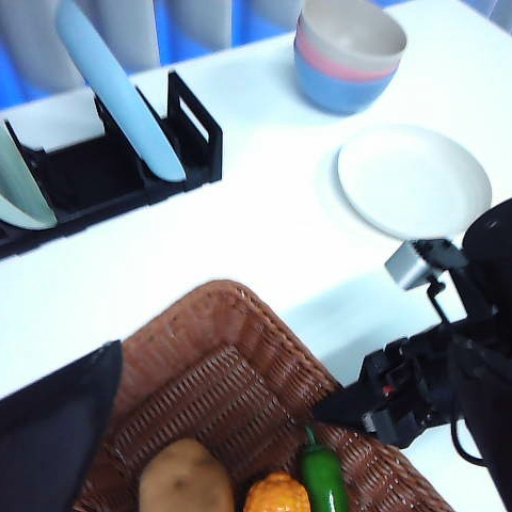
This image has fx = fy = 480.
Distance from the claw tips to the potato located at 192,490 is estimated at 25.6 cm.
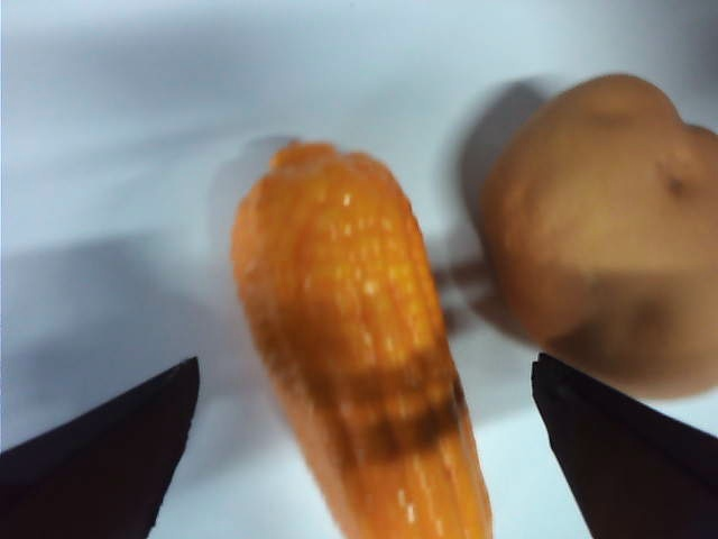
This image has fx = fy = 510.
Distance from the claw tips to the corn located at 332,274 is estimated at 3.6 cm.
